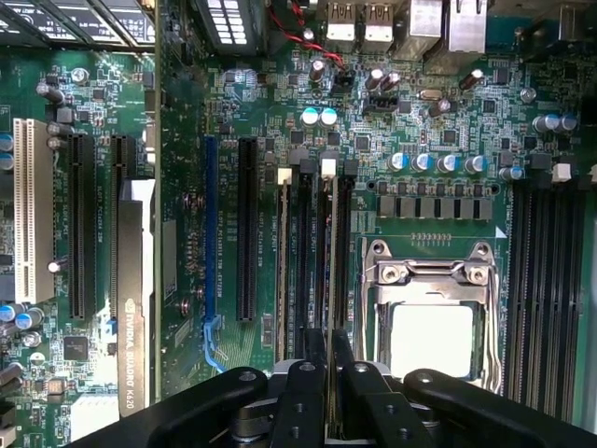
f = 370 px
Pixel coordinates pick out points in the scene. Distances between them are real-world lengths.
Question: Distance, the spot at pixel x=119, y=181 to the spot at pixel x=149, y=293?
Answer: approx 82 millimeters

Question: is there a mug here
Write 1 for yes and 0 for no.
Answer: 0

Question: How far does the camera sit from the motherboard seen at x=280, y=121?
Answer: About 186 millimeters from the camera.

Question: Tell me the distance from the viewpoint to the processor socket.
Answer: About 188 millimeters from the camera.

